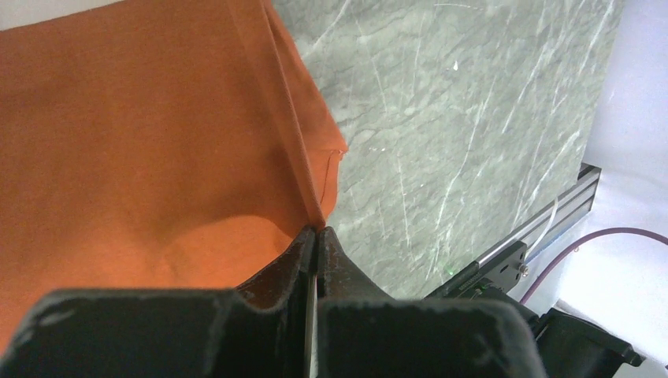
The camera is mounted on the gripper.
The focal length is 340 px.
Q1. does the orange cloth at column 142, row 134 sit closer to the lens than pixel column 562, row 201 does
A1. yes

